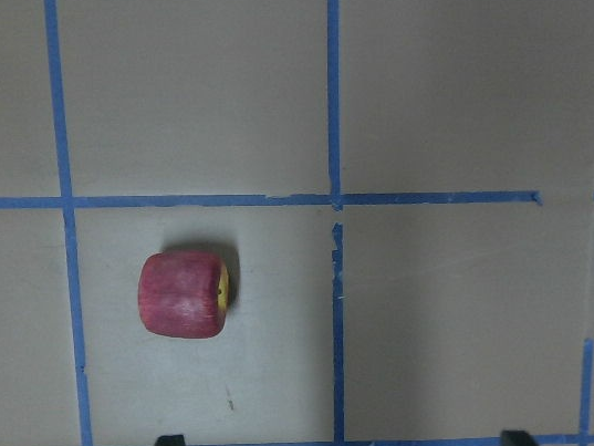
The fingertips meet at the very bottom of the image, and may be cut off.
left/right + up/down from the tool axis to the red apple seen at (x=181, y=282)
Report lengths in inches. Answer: 4.2 in left, 0.5 in up.
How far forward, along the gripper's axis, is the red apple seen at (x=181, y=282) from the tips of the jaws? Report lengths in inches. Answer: 10.1 in.
